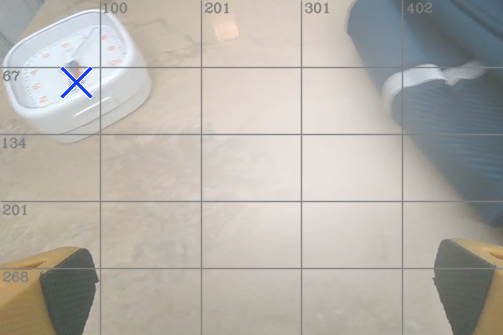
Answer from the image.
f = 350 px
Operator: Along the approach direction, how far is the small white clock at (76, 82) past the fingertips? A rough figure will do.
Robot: 16 centimetres or so.
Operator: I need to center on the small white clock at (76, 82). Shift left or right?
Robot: Left, that's it.
